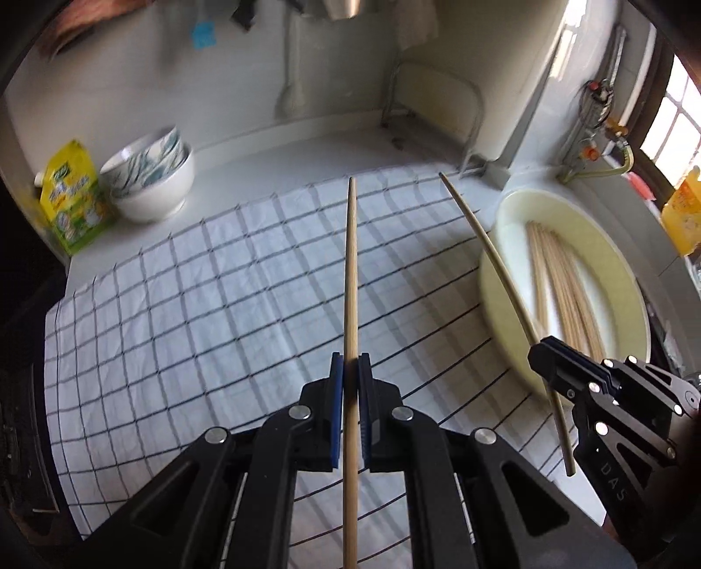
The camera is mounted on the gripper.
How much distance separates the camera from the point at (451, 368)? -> Roughly 0.239 metres.
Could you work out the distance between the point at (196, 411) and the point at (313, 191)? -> It's about 0.276 metres.
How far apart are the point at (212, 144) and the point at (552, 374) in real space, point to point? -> 0.509 metres
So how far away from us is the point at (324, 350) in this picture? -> Approximately 0.240 metres.
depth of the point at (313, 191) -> The point at (313, 191) sits about 0.314 metres away.
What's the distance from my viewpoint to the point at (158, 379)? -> Somewhere near 0.206 metres.
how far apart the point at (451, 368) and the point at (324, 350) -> It's about 0.122 metres.
